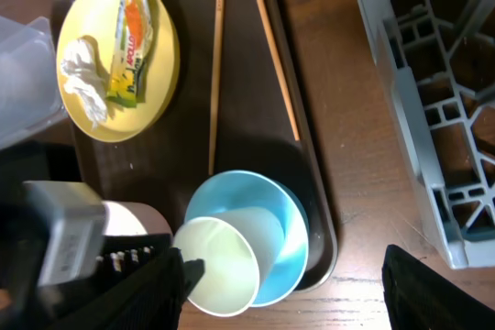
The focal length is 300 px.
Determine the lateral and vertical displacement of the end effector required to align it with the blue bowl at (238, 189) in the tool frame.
Left 3.7 centimeters, down 6.5 centimeters

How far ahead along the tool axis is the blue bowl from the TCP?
17.0 centimeters

